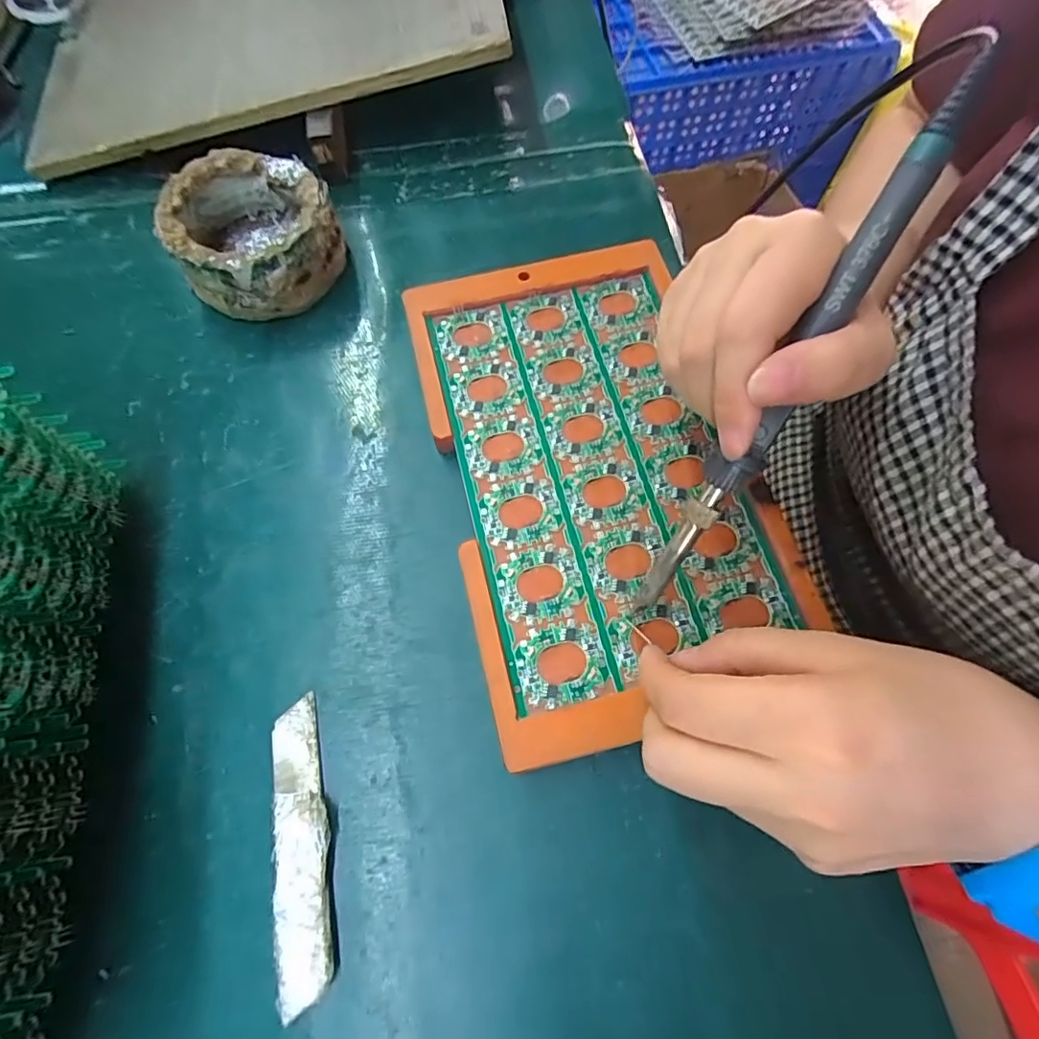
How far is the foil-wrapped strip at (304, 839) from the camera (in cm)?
20.5
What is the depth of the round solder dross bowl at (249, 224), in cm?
29.4
